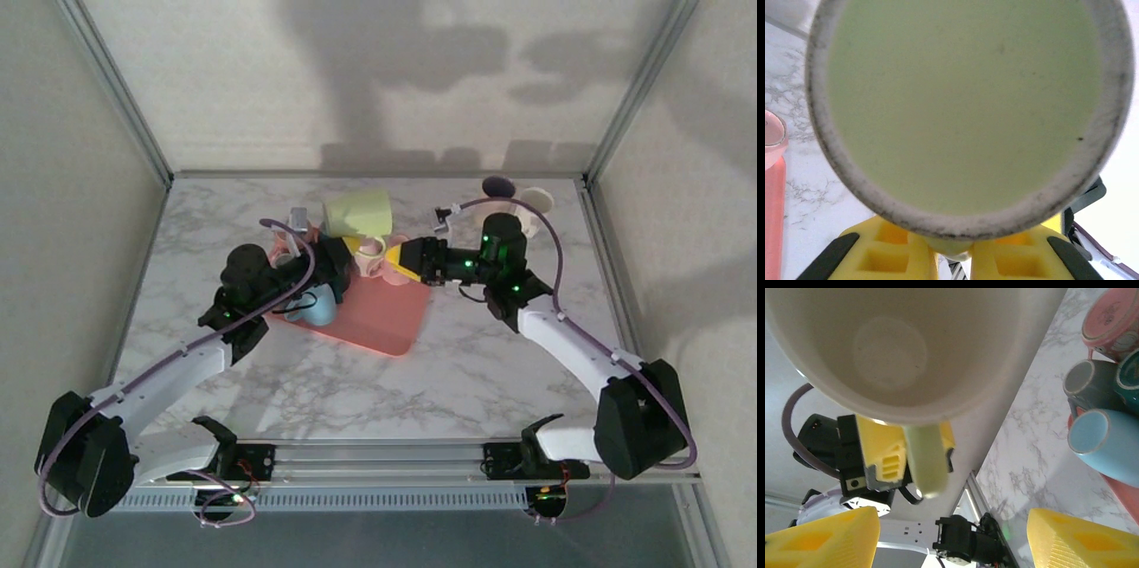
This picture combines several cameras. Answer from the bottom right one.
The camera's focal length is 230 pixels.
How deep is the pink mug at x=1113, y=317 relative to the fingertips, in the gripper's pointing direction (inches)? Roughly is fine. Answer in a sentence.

Looking down the gripper's axis, the fingertips are behind the pink mug at x=1113, y=317 by 9 in.

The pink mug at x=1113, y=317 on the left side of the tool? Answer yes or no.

No.

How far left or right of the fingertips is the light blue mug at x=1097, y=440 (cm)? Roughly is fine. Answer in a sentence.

The off-center distance of the light blue mug at x=1097, y=440 from the gripper centerline is 16 cm to the right.

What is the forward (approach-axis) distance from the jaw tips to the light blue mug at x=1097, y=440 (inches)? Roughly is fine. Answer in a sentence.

Along where the gripper points, the separation between its tips and the light blue mug at x=1097, y=440 is 6 in.

